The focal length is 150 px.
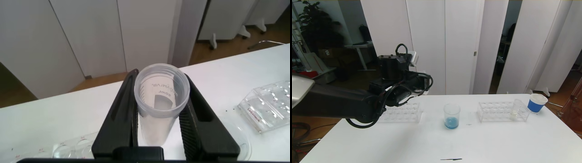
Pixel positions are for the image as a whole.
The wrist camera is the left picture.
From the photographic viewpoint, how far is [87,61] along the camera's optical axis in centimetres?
123.1

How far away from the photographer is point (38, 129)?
35.1cm

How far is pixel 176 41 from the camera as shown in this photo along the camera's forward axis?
1222mm

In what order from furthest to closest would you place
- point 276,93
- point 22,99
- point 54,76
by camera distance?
point 22,99, point 54,76, point 276,93

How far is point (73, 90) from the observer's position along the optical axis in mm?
1298

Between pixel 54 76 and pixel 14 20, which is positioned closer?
pixel 14 20

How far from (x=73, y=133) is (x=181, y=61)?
1186 mm

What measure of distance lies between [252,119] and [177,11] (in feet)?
2.270

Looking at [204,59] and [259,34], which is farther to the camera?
[259,34]

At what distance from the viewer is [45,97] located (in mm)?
1124

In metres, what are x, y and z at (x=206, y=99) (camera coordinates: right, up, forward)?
(0.172, -0.048, 0.395)

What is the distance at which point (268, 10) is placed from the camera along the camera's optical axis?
1.693 metres

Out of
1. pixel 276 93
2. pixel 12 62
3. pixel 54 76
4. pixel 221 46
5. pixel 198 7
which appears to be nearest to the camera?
pixel 276 93

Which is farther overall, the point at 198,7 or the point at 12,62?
the point at 198,7

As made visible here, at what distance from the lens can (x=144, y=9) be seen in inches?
35.24

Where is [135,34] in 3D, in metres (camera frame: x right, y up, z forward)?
(-0.052, 0.335, 1.068)

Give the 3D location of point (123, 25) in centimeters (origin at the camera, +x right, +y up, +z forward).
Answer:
(-13.3, 39.6, 105.3)

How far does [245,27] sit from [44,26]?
2.138 metres

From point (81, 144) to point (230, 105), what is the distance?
36.3cm

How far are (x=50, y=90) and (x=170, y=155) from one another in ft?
3.709

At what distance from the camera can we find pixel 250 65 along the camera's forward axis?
472mm

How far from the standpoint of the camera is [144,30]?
1006 mm

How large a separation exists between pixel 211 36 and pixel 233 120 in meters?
1.471
